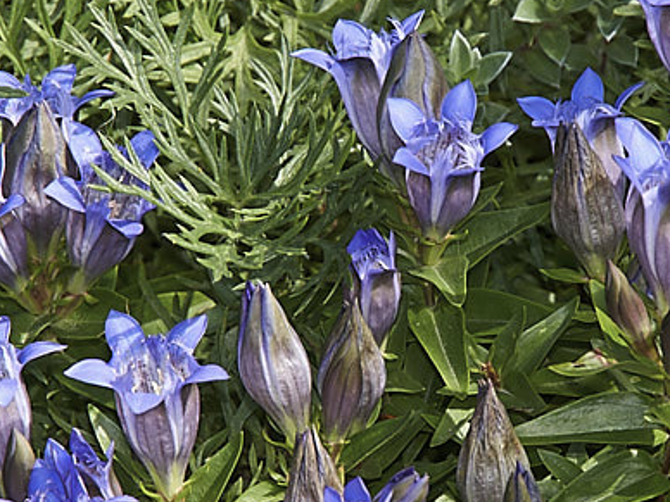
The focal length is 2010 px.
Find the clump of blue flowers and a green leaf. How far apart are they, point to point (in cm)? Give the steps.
Clump of blue flowers: pixel (42, 195), depth ~ 39.3 cm
Green leaf: pixel (591, 421), depth ~ 37.7 cm
Gap across the image ~ 11.4 cm
Depth gap = 39.3 - 37.7 = 1.6 cm
Total distance = sqrt(gap across the image**2 + depth gap**2) = sqrt(11.4**2 + 1.6**2) = 11.5 cm
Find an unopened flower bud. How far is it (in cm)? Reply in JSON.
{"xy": [489, 463], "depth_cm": 35.7}
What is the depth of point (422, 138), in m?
0.383
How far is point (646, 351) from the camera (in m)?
0.376
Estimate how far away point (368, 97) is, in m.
0.398
